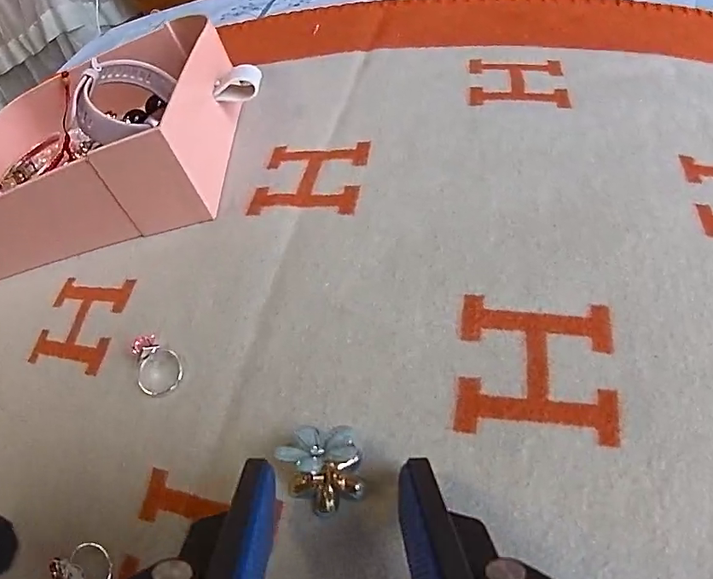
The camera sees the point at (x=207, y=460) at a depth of 143 millimetres.
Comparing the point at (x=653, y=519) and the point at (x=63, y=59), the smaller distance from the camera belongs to the point at (x=653, y=519).
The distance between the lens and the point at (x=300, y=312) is 169 millimetres.
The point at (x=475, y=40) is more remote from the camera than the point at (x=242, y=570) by 179 millimetres.
